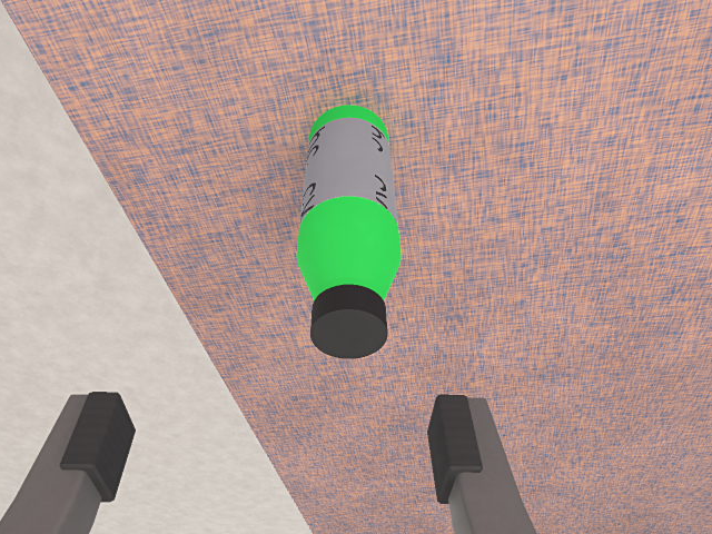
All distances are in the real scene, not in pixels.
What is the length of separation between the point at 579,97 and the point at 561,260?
4.88 inches

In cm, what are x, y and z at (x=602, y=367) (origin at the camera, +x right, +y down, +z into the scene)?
(21.3, 8.7, 46.4)

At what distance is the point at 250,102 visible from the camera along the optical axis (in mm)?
292

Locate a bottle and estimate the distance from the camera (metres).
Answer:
[348,231], 0.217 metres

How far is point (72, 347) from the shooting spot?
6.116 feet

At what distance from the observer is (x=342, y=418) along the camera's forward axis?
20.47 inches

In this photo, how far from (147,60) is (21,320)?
6.025 feet

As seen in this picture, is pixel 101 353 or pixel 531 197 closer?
pixel 531 197

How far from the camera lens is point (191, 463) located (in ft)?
8.104

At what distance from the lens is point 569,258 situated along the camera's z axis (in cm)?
37.6

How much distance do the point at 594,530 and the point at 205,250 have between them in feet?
2.150

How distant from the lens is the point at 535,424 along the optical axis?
1.733 ft

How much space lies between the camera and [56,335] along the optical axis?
181.6 centimetres

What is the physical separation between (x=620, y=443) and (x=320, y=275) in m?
0.480

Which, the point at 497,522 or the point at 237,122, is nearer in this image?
the point at 497,522

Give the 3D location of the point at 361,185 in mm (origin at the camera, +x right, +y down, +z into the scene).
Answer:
(2, -37, 238)

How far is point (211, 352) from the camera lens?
17.54 inches

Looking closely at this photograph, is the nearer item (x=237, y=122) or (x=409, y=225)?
(x=237, y=122)
